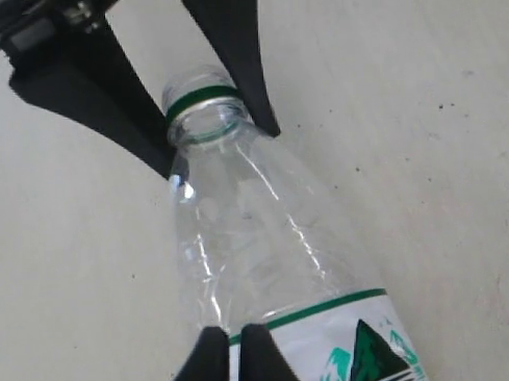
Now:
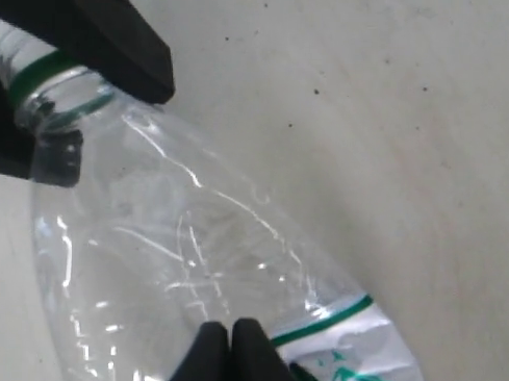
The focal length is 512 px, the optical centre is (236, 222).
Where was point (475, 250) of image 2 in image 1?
[454, 286]
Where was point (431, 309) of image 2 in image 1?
[425, 321]
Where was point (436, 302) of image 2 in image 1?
[428, 317]
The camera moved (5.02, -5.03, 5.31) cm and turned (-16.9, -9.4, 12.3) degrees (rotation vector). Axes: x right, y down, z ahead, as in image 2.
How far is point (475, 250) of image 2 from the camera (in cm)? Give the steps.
In image 1: (454, 286)
Lens distortion: small
Without the rotation = (454, 286) rotated by (16.9, 9.4, -12.3) degrees = (561, 70)
Shift in y = 70 - 250 = -180 px
Pixels from centre = 70 - 222 = -152 px
Depth = (focal length * move down - pixels from centre * move ahead) / shift = (512 * (-5.03) - (-152) * 5.31) / (-180) = (-2575.36 - (-807.12)) / (-180) = -1768.24 / (-180) = 9.8 cm
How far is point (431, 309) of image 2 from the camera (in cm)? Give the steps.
In image 1: (425, 321)
Lens distortion: small
Without the rotation = (425, 321) rotated by (16.9, 9.4, -12.3) degrees = (529, 116)
Shift in y = 116 - 309 = -193 px
Pixels from centre = 116 - 222 = -106 px
Depth = (focal length * move down - pixels from centre * move ahead) / shift = (512 * (-5.03) - (-106) * 5.31) / (-193) = (-2575.36 - (-562.86)) / (-193) = -2012.5 / (-193) = 10.4 cm
